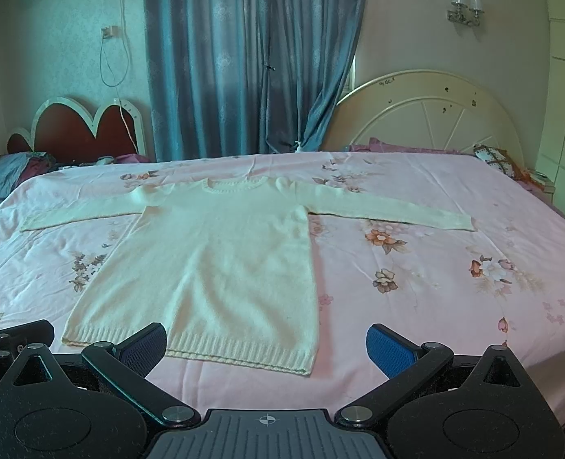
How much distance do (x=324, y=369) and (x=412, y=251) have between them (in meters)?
0.30

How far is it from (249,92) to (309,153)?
1085 mm

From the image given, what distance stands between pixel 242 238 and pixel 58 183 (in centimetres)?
74.8

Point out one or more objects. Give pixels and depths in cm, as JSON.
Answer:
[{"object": "pink bed sheet", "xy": [451, 289], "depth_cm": 42.8}, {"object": "cream knitted sweater", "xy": [223, 264], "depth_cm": 48.8}]

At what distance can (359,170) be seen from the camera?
0.88 metres

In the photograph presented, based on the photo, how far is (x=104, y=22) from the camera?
154.3cm

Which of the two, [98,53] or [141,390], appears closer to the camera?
[141,390]

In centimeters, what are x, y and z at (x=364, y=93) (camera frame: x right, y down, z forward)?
(56.7, -93.5, 188.9)

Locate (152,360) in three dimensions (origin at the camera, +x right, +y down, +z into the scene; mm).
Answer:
(-53, 52, 107)

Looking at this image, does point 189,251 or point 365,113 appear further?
point 365,113

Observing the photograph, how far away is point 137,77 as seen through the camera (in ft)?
5.84

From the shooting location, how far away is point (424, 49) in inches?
67.95

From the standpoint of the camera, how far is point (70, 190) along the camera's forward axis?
787mm

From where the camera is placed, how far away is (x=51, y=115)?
176.9cm

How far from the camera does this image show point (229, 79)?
5.900 feet

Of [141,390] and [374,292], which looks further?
[374,292]

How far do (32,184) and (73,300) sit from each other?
2.395 feet

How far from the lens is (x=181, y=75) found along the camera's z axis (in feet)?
5.72
